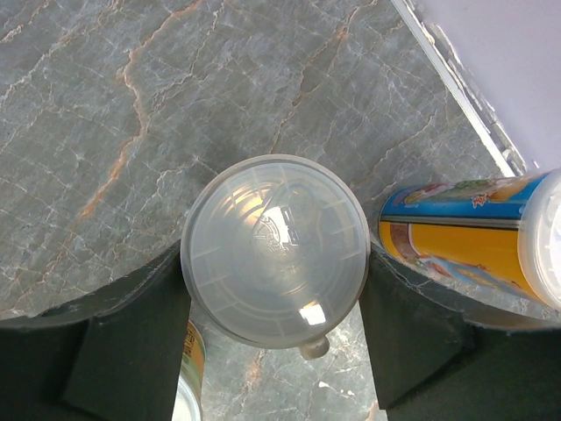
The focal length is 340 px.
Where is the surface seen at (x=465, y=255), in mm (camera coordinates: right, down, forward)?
(97, 23, 177)

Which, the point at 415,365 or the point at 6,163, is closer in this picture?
the point at 415,365

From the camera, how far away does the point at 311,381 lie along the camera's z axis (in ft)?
0.869

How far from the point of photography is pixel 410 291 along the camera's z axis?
89mm

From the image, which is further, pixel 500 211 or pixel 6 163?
pixel 6 163

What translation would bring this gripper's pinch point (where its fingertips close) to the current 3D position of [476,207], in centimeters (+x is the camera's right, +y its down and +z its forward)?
(10.0, -1.9, 2.1)

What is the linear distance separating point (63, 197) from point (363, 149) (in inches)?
8.73

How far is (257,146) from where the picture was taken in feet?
0.842

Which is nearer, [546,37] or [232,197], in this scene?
[232,197]

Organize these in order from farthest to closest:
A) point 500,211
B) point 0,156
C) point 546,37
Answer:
point 546,37
point 0,156
point 500,211

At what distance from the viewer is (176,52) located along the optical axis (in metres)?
0.246

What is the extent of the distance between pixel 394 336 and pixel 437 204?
0.405 ft

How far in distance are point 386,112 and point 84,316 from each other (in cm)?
26.1

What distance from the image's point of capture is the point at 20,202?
228 mm

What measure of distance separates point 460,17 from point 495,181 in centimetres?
21.2

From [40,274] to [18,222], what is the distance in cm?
3.8

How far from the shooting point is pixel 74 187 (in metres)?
0.234

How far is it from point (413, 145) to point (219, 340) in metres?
0.216

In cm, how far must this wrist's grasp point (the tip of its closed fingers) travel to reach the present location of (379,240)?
14.9

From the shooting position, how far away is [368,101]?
0.893 feet

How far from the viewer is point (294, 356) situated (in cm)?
26.2

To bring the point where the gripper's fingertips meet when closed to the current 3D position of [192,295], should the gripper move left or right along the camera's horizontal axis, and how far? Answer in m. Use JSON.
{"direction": "left", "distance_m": 0.028}

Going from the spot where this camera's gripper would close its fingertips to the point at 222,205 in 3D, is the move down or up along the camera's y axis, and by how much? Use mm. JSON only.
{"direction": "up", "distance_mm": 19}

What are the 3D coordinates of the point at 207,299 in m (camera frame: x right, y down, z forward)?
(-0.025, 0.030, 0.115)

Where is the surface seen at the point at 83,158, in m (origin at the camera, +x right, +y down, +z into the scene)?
(-0.136, -0.037, 0.235)

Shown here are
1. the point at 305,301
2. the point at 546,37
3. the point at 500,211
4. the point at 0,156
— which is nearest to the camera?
the point at 305,301

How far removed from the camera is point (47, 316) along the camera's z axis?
72 mm
